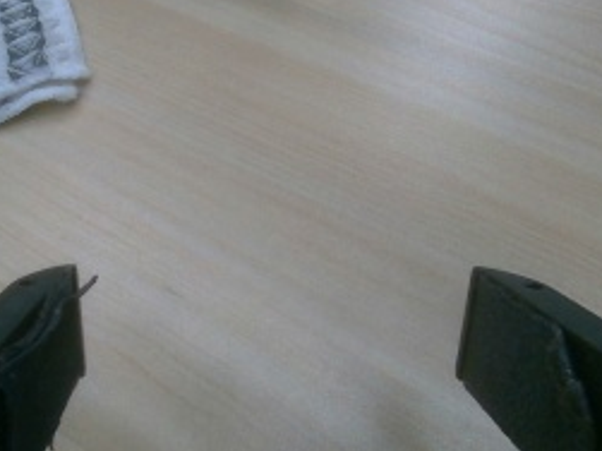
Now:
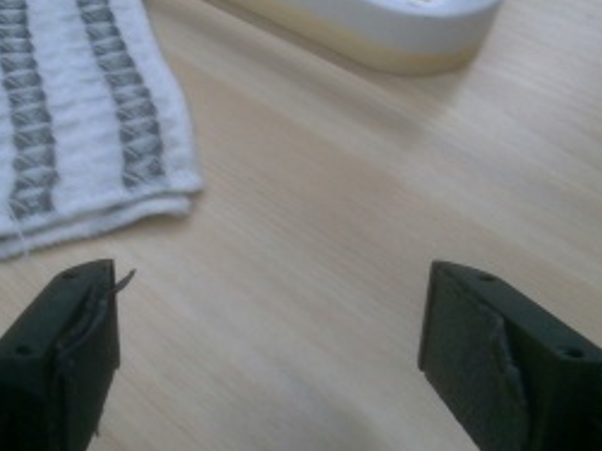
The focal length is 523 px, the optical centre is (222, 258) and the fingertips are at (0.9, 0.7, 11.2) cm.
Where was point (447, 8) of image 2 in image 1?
out of view
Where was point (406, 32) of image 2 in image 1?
out of view
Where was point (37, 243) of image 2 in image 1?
out of view
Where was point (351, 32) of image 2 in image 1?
out of view
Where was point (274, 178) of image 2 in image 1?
[156, 60]
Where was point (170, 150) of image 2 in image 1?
[55, 45]
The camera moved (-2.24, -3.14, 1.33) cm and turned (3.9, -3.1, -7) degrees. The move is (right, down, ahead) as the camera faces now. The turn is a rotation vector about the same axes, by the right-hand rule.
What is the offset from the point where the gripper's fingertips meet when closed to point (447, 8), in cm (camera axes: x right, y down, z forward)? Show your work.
In image 1: out of view, so can't triangulate
Depth ≈ 17.8 cm
Right of the camera = (x - centre x) * depth / focal length = (447 - 222) * 17.8 / 523 = 7.7 cm
Down from the camera = (y - centre y) * depth / focal length = (8 - 258) * 17.8 / 523 = -8.5 cm
From the fingertips = (right, down, depth) - fingertips = (7.7, -8.5, 17.8) - (0.9, 0.7, 11.2) = (6.8, -9.2, 6.6) cm
Would closing now pinch that exact spot? no
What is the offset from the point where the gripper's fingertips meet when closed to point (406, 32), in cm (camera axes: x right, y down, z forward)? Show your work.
In image 1: out of view, so can't triangulate
Depth ≈ 18.4 cm
Right of the camera = (x - centre x) * depth / focal length = (406 - 222) * 18.4 / 523 = 6.5 cm
Down from the camera = (y - centre y) * depth / focal length = (32 - 258) * 18.4 / 523 = -8.0 cm
From the fingertips = (right, down, depth) - fingertips = (6.5, -8.0, 18.4) - (0.9, 0.7, 11.2) = (5.6, -8.7, 7.2) cm
Would closing now pinch that exact spot? no
